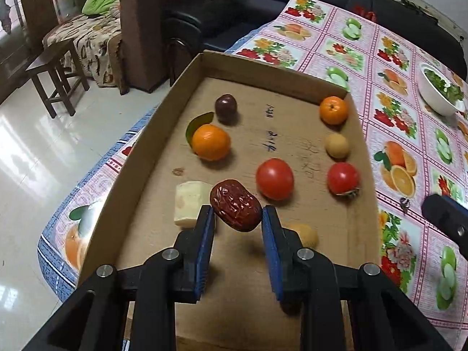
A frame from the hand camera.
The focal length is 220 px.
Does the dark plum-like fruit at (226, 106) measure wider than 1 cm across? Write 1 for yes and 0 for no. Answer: 1
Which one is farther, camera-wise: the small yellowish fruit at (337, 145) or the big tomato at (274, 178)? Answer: The small yellowish fruit.
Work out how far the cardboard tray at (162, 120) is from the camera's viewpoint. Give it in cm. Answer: Around 20.5 cm.
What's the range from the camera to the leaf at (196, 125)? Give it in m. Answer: Around 0.197 m.
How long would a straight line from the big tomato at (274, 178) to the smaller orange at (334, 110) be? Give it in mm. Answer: Around 132 mm.
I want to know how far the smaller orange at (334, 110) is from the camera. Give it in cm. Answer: Around 24.4 cm.
